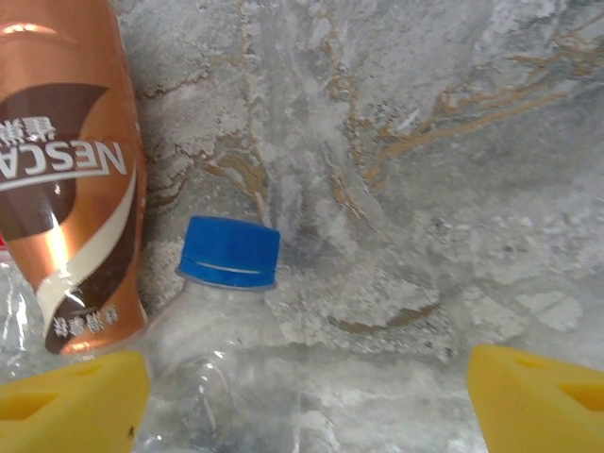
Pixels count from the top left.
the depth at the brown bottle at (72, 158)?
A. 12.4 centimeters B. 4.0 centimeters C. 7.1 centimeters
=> A
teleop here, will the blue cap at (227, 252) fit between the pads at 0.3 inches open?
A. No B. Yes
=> A
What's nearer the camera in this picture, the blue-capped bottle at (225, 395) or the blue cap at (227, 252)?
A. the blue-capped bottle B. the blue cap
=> B
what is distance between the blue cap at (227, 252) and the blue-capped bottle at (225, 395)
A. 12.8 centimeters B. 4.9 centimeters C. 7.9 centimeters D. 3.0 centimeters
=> C
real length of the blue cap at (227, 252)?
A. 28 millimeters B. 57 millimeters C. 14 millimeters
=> A
